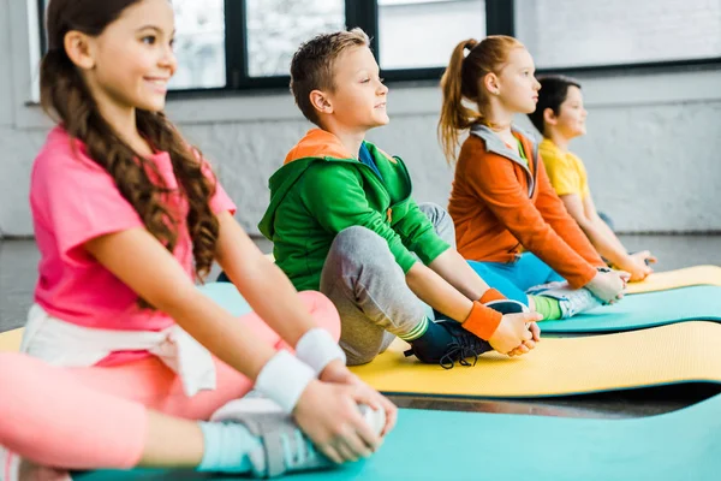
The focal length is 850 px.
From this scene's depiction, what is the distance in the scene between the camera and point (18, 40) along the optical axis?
495 cm

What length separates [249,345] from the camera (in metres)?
0.92

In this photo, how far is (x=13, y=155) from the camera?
200 inches

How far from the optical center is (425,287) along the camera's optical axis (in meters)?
1.50

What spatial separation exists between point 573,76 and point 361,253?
3.07 metres

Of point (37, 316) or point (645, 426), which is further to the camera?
point (645, 426)

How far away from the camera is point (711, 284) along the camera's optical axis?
2314mm

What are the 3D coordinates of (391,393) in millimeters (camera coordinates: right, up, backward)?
(51, -256, -1418)

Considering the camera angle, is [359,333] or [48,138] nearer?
[48,138]

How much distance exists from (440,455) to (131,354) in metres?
0.40

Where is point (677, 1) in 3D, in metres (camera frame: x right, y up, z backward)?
(1.53, 1.15, -4.09)

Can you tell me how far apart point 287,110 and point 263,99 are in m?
0.15

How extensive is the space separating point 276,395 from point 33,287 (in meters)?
2.19

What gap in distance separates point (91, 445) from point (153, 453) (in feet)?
0.22

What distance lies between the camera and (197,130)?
15.9 ft

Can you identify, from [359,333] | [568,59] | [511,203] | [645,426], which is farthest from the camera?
[568,59]

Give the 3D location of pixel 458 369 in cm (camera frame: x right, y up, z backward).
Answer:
(18, -23, -154)

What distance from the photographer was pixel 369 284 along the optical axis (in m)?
1.42

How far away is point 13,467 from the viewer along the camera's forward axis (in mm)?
917

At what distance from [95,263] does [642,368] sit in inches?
37.3

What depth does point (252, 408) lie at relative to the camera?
3.35 ft

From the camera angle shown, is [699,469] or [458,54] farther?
[458,54]

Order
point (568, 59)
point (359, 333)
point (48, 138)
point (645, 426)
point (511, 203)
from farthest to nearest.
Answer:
point (568, 59) > point (511, 203) > point (359, 333) > point (645, 426) > point (48, 138)
